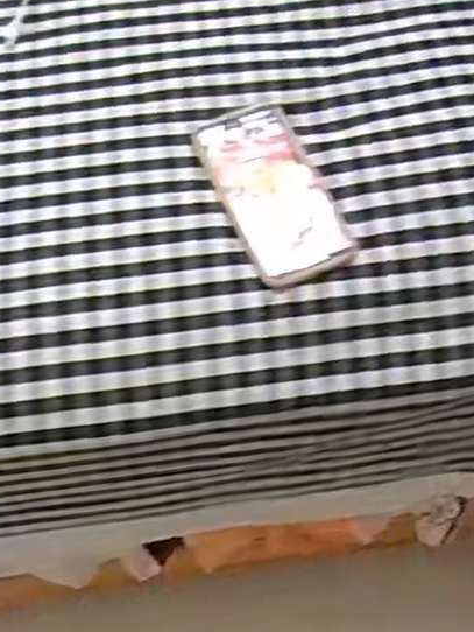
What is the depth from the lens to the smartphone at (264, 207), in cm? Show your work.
Opposite edges: (228, 113), (313, 278)
True size parallel to the image plane ≈ 15.3 cm
Apparent size = sqrt((313 - 228)^2 + (278 - 113)^2) = 186 px
Focal length ≈ 810 px
Depth = focal length * true size / apparent size = 810 * 15.3 / 186 = 66.6 cm
